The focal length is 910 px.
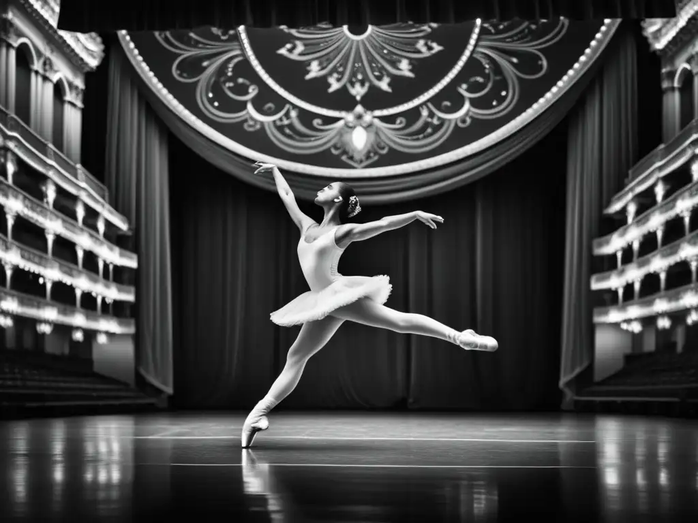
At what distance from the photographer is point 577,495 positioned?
2.20 meters

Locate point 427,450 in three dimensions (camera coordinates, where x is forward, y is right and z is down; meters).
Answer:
(3.72, 0.32, 0.78)

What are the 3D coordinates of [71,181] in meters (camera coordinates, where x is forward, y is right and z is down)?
(8.55, -2.62, -0.76)

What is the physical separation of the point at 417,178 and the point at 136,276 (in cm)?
337

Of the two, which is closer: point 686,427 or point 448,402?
point 686,427

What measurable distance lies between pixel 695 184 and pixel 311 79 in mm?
4530

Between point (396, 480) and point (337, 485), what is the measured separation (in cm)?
21

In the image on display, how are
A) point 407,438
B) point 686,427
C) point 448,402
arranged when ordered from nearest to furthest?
point 407,438 < point 686,427 < point 448,402

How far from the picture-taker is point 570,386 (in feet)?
32.8

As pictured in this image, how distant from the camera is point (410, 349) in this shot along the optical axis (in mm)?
11156

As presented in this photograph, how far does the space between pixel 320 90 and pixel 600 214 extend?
134 inches

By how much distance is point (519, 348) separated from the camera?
1091cm

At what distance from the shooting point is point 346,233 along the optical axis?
3.84 metres

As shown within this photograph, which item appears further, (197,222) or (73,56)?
(197,222)

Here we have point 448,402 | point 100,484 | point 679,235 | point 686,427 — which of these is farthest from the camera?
point 448,402

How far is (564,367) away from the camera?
10055 millimetres

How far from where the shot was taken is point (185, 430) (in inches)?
213

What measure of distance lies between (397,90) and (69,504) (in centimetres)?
858

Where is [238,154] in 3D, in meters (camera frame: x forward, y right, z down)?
(10.19, -1.24, -1.20)

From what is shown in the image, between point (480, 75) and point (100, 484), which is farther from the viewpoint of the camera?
point (480, 75)

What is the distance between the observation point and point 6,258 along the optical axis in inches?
281

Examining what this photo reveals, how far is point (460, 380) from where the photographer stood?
1091cm

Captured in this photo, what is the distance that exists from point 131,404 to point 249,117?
3.41m
